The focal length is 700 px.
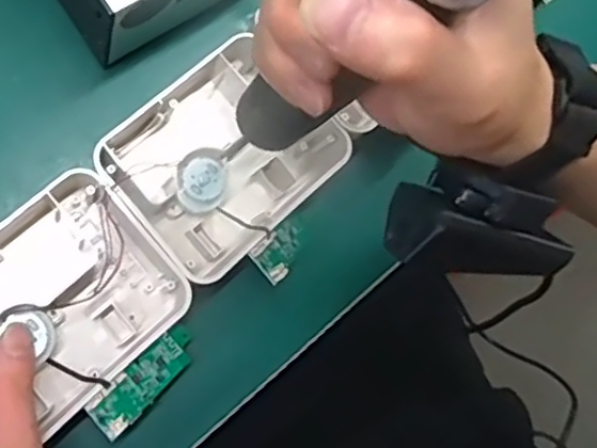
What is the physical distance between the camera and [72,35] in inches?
16.32

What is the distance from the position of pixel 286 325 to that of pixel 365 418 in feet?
0.409

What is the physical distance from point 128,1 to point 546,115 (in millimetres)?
206

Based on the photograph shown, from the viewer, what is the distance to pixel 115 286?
0.396m

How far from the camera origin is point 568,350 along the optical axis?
942mm

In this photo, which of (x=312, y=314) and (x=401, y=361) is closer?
(x=312, y=314)

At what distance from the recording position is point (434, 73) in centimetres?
19.3

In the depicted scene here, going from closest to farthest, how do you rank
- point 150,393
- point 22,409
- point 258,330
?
point 22,409 < point 150,393 < point 258,330

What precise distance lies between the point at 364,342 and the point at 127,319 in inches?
7.50

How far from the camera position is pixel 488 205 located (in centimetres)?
28.1

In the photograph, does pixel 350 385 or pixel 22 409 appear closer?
pixel 22 409

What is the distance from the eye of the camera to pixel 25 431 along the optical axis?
1.046 ft

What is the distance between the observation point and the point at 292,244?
16.23 inches

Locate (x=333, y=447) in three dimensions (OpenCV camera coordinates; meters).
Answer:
(0.019, 0.149, 0.507)

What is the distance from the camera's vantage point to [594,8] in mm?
667

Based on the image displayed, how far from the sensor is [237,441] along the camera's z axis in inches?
19.59

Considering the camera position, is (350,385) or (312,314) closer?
(312,314)

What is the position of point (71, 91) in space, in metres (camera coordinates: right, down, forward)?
(-0.141, -0.082, 0.412)

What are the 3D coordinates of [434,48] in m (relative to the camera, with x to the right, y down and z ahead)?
(0.035, -0.047, 0.189)

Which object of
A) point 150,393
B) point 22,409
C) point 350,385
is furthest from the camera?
point 350,385

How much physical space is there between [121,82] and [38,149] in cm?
6.6

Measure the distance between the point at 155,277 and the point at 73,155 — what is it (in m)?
0.089

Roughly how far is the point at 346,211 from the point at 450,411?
0.164 meters
